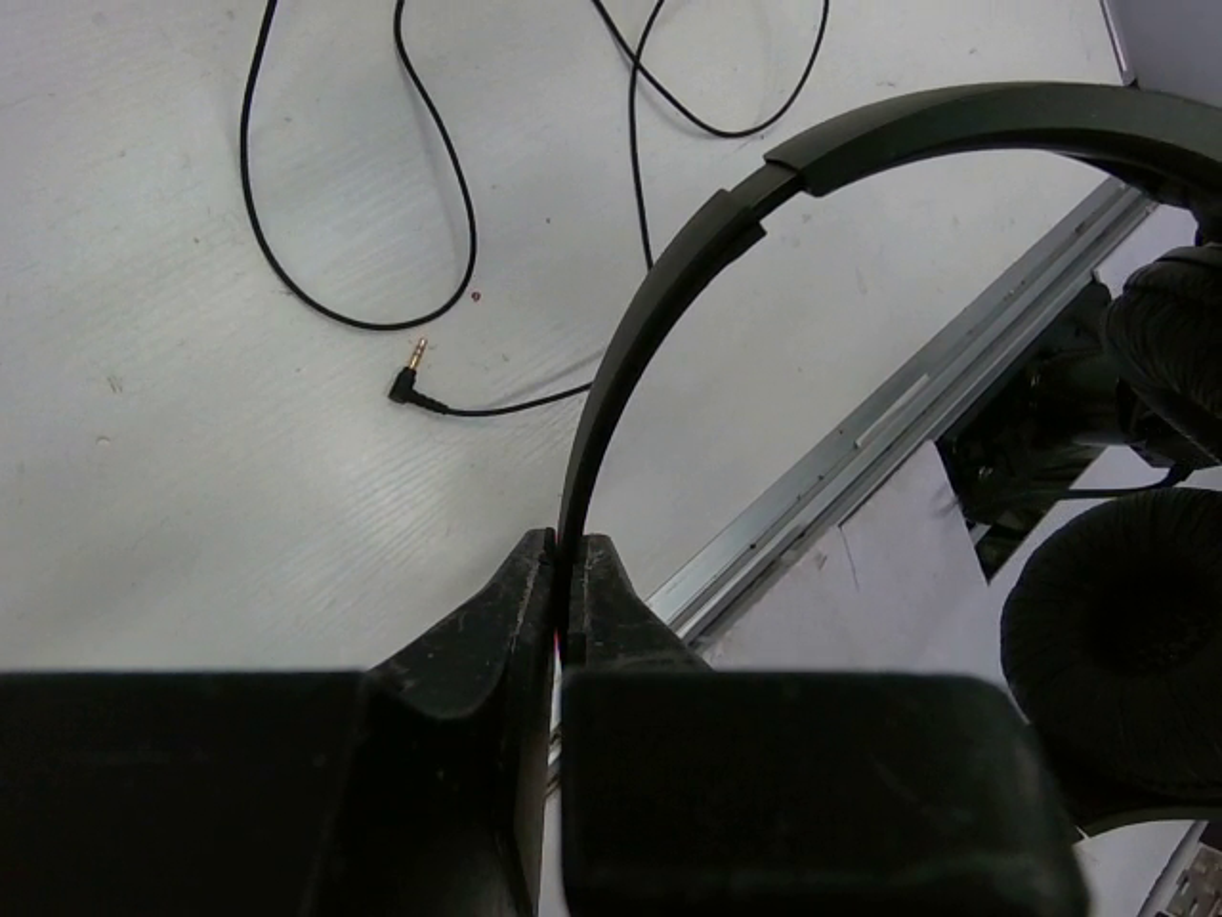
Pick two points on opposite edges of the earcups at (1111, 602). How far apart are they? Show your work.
True size ≈ 5.8 cm
Opposite edges: (1111, 501), (1111, 778)
Size in pixels = 778 − 501 = 277 px
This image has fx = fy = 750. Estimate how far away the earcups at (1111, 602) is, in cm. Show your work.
Distance from the camera = focal length × true size ÷ size in pixels = 750 × 5.8 ÷ 277 = 15.7 cm
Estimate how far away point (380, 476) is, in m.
0.300
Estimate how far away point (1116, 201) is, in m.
0.544
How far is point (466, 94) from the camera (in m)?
0.310
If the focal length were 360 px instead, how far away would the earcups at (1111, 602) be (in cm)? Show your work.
Distance from the camera = focal length × true size ÷ size in pixels = 360 × 5.8 ÷ 277 = 7.5 cm
